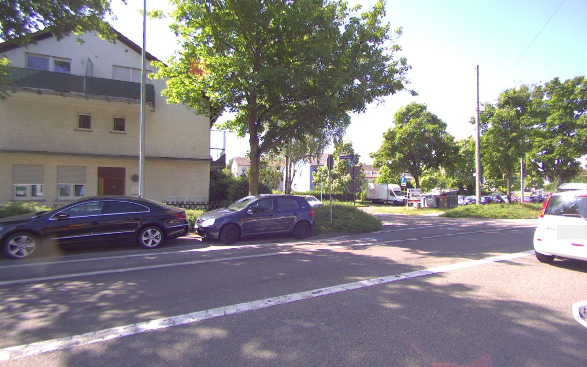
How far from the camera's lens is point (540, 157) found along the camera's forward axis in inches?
1112

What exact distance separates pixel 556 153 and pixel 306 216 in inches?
1158

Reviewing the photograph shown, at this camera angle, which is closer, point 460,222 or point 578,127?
point 460,222

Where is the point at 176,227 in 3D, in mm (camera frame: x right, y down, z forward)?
(-3471, 1173, 8739)

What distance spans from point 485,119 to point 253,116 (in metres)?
19.5

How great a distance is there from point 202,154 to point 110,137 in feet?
16.0

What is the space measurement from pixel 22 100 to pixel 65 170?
375 cm

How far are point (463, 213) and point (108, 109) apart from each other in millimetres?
23033

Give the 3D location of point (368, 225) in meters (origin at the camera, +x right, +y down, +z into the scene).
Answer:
(3.13, 1.63, 12.94)

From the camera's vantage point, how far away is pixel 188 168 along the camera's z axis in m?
18.0

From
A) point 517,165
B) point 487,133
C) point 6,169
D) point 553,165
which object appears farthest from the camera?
point 553,165

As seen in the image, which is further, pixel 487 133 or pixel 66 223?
pixel 487 133

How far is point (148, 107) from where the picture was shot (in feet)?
55.5

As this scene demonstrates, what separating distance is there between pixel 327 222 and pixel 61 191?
46.5ft

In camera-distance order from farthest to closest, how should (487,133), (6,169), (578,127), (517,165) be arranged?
(517,165)
(578,127)
(487,133)
(6,169)

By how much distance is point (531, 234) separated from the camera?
20.4ft

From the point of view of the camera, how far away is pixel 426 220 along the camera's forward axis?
16048 millimetres

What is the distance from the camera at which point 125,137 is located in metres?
16.7

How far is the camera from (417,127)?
84.3 ft

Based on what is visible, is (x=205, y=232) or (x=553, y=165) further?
(x=553, y=165)

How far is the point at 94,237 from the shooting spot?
7.65 metres

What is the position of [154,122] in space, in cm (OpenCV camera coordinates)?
(-810, -351, 1728)

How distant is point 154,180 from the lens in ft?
56.7
